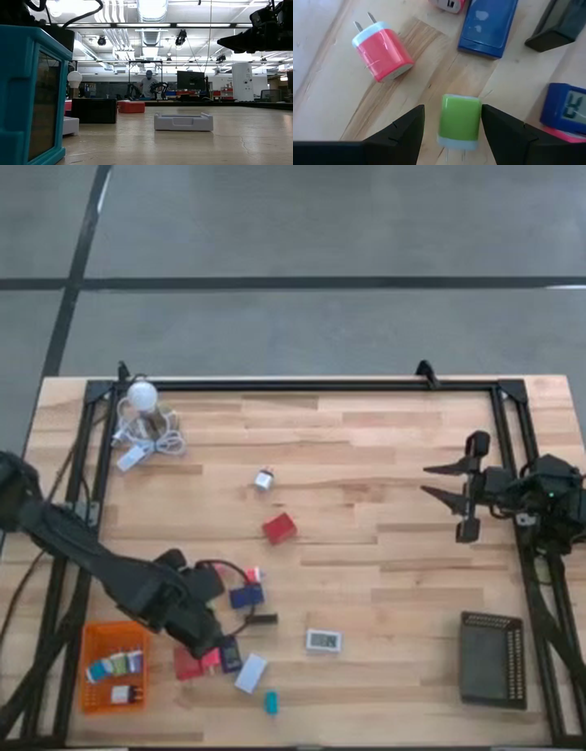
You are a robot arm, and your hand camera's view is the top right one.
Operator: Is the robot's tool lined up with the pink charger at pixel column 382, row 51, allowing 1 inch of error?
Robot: No.
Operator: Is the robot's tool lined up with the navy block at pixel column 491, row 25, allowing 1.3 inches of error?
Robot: No.
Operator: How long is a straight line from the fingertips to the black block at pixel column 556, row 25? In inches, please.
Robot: About 3.4 inches from the black block at pixel column 556, row 25.
